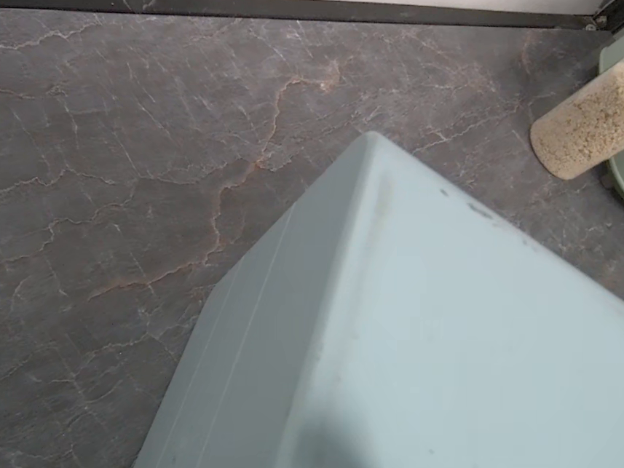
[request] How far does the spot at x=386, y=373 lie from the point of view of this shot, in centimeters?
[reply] 11.3 cm.
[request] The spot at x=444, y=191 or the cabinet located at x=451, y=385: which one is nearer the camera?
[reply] The cabinet located at x=451, y=385.
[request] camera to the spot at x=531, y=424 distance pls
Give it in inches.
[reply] 5.1 in.
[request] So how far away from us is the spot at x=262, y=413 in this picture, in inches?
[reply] 4.4 in.
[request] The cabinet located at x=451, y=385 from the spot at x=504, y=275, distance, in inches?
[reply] 1.6 in.
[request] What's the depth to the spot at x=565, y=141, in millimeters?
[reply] 463 mm.
